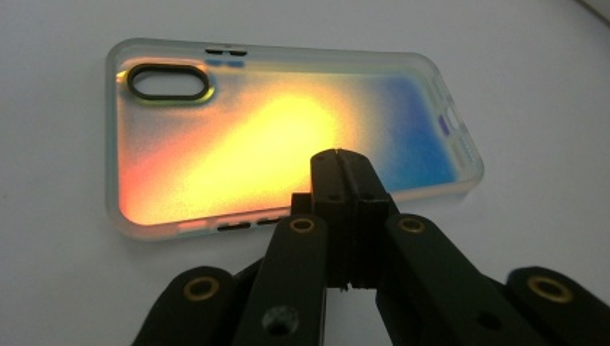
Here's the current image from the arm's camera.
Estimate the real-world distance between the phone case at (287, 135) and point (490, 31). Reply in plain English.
Best guess: 167 millimeters.
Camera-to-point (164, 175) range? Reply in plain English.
Looks like 110 millimeters.
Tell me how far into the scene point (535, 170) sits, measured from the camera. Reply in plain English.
It's roughly 162 millimeters from the lens.
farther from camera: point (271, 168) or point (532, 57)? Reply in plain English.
point (532, 57)
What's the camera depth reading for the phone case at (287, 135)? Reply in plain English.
Its depth is about 130 millimeters.
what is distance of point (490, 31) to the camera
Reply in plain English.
204 millimeters or so.
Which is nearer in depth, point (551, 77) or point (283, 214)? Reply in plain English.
That's point (283, 214).
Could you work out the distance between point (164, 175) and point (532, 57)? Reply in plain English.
My estimate is 232 millimeters.
